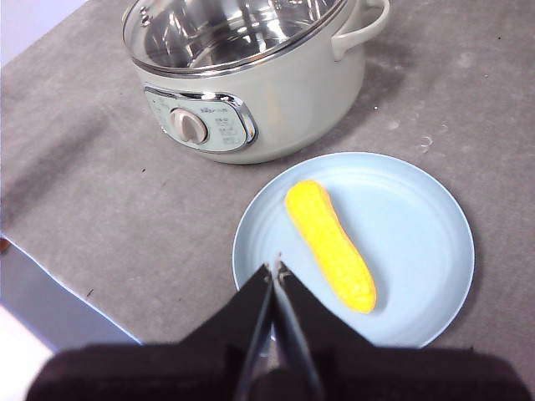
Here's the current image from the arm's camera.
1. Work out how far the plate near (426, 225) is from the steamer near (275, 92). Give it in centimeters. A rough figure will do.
18
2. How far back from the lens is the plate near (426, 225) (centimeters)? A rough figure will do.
34
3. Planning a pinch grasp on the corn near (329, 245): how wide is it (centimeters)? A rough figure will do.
3
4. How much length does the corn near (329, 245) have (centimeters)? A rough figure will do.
13
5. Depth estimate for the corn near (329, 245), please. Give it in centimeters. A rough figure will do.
32
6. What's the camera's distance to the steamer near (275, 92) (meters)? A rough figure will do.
0.33
